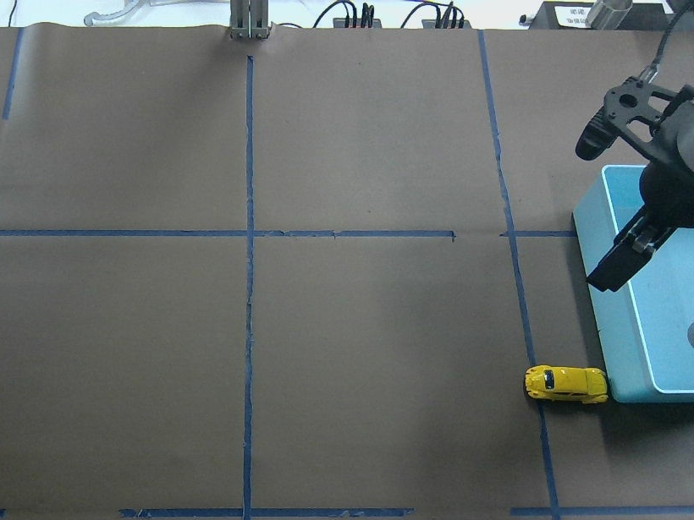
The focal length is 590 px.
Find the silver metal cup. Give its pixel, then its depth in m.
(603, 14), 1.076 m
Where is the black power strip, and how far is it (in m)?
(367, 19), 1.123 m
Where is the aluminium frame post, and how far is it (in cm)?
(249, 19), 99.2 cm
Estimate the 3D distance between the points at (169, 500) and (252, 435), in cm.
13.4
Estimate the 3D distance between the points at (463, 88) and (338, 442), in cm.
63.2
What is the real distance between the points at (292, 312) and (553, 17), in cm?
77.9
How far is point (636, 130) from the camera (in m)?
0.48
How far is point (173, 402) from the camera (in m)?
0.80
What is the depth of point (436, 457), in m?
0.79
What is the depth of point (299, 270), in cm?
88.4
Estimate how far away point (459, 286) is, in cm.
87.0
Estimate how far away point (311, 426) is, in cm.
79.5
